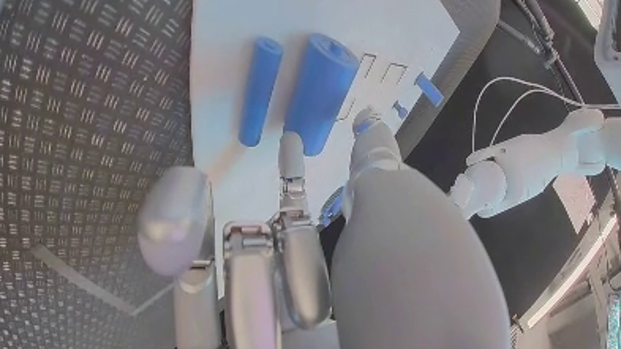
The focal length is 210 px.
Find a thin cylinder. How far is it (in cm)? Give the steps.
Pixel: (259, 87)
Edges: (248, 146), (270, 39)
Apparent span = sqrt((270 - 248)^2 + (146 - 39)^2) = 109 px
Real span: about 5.5 cm
Depth = focal length * real span / apparent span = 210 * 5.5 / 109 = 10.6 cm
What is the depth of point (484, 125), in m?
0.66
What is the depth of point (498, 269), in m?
0.88
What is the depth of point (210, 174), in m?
0.13
